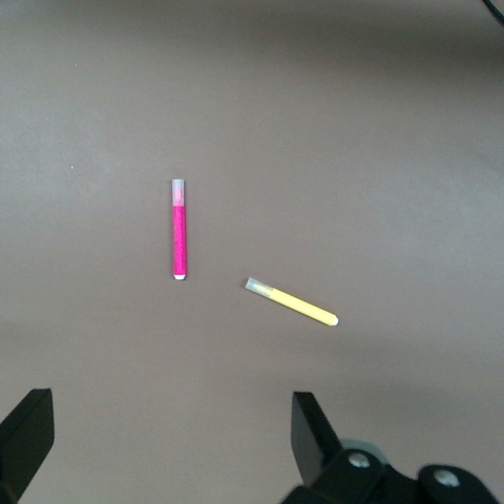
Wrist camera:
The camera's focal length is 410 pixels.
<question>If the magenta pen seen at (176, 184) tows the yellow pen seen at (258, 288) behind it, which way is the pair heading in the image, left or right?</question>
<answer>Left.</answer>
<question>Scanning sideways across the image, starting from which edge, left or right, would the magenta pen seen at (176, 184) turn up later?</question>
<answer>Right.</answer>
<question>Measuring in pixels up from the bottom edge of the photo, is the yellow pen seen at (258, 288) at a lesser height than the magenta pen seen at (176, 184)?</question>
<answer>Yes.</answer>
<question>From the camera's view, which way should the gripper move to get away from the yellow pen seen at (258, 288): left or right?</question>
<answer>Left.</answer>
